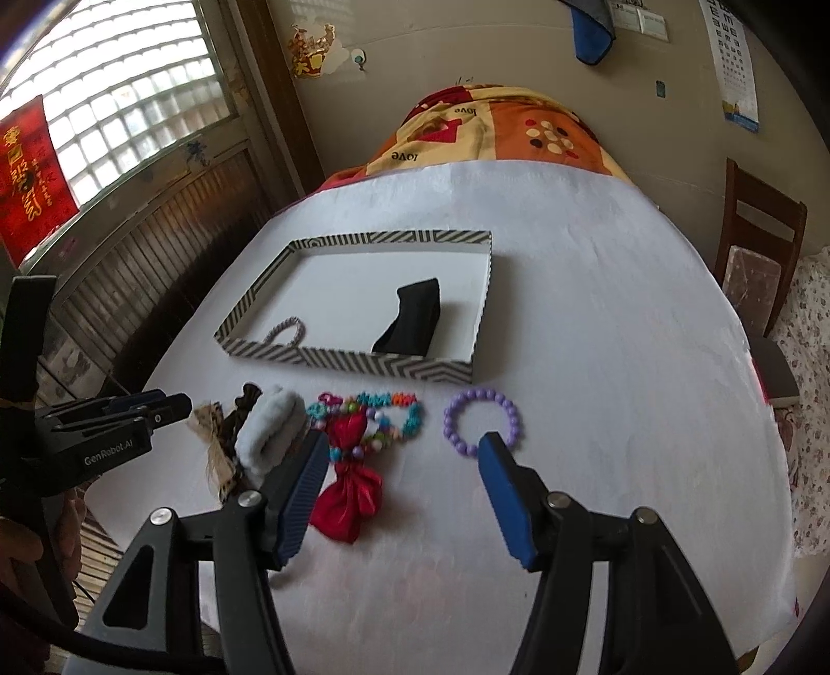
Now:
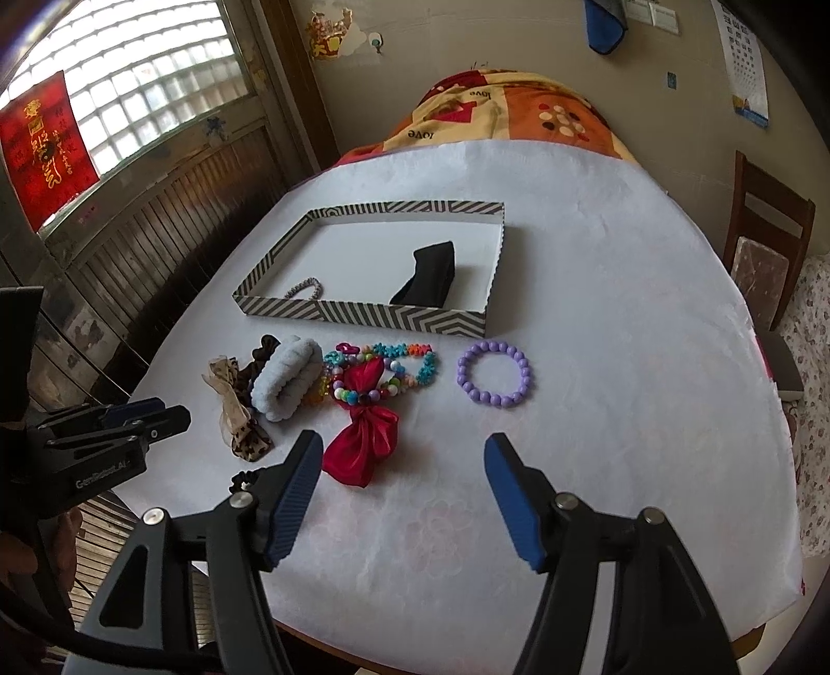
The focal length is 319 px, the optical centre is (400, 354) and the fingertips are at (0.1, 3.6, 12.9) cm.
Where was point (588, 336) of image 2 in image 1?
[579, 377]
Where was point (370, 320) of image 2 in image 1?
[353, 367]
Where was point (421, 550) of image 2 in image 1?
[410, 603]
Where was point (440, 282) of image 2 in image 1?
[425, 323]
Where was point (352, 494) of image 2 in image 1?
[340, 548]
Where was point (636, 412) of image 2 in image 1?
[631, 453]
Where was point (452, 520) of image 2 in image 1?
[440, 574]
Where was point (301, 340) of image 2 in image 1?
[282, 392]
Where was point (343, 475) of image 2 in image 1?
[331, 531]
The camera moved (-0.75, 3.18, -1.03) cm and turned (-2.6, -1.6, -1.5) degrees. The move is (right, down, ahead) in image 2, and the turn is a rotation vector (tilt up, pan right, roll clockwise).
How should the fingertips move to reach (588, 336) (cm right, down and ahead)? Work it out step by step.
In image 1: (579, 377)
Lens distortion: too large to triangulate
Depth: about 27.5 cm
Right of the camera: about 18.5 cm
Down from the camera: about -1.8 cm
Offset = (right, down, depth) - fingertips = (18.5, -1.8, 27.5) - (0.1, 3.6, 12.9) = (18.4, -5.4, 14.6) cm
Between the fingers? no
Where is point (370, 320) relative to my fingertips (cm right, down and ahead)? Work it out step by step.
In image 1: (353, 367)
Lens distortion: small
Without the rotation = (353, 367) rotated by (2.6, 1.6, 1.5) degrees = (362, 351)
Disparity in y = 351 - 320 = 31 px
Pixels from centre = 351 - 354 = -3 px
Depth = (focal length * move down - pixels from centre * move ahead) / disparity = (319 * 3.18 - (-3) * (-1.03)) / 31 = (1014.42 - 3.09) / 31 = 1011.33 / 31 = 32.6 cm
Right of the camera = (x - centre x) * depth / focal length = (370 - 400) * 32.6 / 319 = -3.1 cm
Down from the camera = (y - centre y) * depth / focal length = (320 - 354) * 32.6 / 319 = -3.5 cm
Offset = (right, down, depth) - fingertips = (-3.1, -3.5, 32.6) - (0.1, 3.6, 12.9) = (-3.2, -7.1, 19.7) cm
Between the fingers? no
